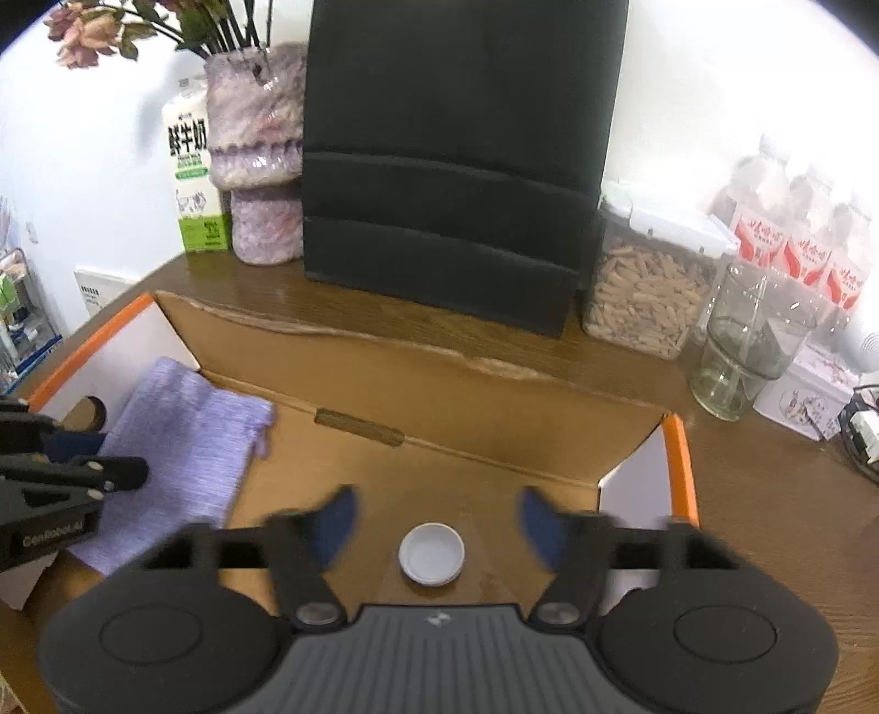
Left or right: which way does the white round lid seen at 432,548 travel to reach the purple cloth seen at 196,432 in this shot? Left
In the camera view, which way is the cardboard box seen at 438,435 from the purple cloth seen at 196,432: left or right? Right
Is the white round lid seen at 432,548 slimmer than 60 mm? Yes
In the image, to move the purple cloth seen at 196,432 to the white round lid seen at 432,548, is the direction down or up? Down
